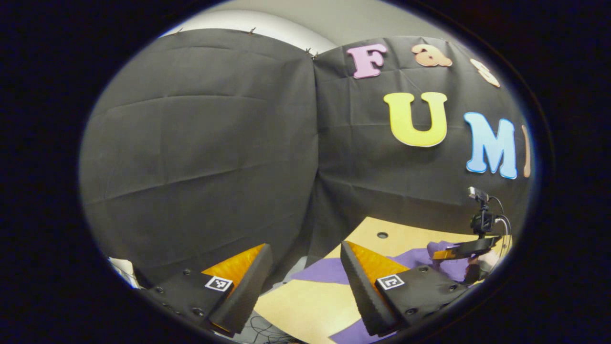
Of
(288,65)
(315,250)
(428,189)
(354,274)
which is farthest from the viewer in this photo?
(315,250)

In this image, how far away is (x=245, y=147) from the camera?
2.305 feet

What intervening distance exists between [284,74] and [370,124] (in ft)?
2.25

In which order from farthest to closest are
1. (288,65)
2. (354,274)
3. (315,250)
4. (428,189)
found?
(315,250), (288,65), (428,189), (354,274)

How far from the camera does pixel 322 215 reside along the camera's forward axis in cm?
120.6

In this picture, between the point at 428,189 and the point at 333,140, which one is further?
the point at 333,140

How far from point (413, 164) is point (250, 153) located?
0.86 meters

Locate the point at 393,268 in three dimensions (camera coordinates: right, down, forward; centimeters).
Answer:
(6.5, 8.0, 8.0)

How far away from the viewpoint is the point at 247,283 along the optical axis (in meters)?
0.07

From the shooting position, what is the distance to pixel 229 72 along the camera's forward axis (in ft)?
1.74

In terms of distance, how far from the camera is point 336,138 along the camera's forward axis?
3.435ft

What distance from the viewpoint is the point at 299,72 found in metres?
0.92

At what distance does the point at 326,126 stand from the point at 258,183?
69.2 cm

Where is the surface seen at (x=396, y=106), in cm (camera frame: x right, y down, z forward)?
(52.4, -45.6, 69.3)

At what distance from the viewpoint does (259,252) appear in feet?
0.41

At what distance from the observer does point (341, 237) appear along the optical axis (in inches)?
44.18

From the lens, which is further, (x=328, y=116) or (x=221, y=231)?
(x=328, y=116)

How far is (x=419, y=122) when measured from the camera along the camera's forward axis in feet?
2.01

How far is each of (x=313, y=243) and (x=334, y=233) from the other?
0.25 m

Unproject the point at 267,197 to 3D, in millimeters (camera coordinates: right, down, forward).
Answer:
(-224, 143, 848)

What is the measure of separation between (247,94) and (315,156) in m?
0.72

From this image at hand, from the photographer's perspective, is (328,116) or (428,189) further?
(328,116)

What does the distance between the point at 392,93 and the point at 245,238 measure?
4.233ft
